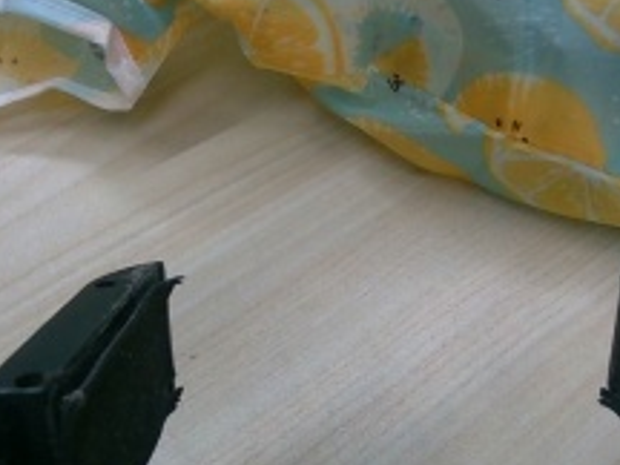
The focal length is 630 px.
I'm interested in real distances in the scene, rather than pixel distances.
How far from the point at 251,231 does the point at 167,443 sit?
5.8 centimetres

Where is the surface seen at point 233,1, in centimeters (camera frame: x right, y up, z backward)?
(-2.0, 6.1, -16.8)

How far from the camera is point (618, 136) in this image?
167 mm

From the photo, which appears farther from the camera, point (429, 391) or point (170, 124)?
point (170, 124)

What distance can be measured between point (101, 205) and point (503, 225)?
0.109 metres

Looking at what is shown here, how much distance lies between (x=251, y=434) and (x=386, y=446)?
29 mm

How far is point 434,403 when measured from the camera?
136mm

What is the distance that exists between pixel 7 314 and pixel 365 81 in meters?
0.111

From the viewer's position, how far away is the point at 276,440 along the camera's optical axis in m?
0.133

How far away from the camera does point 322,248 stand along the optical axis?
162 mm

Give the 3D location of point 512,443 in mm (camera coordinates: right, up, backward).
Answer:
(43, -45, -129)

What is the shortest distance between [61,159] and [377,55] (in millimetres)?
95

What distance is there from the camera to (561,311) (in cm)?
14.8

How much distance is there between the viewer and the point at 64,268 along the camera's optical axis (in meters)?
0.161

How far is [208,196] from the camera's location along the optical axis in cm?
17.4

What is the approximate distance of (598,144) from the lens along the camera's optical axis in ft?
0.549

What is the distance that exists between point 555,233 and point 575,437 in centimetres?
5.5

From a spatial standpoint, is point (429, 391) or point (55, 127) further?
point (55, 127)

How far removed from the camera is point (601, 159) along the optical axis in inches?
6.57

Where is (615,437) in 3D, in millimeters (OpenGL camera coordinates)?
(66, -44, -129)

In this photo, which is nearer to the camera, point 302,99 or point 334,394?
point 334,394
